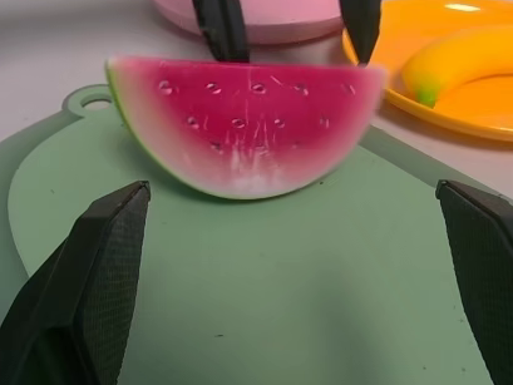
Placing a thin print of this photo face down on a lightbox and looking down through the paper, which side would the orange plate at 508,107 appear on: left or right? left
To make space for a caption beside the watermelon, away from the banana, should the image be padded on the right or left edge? left
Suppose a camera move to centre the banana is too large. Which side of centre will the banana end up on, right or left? left
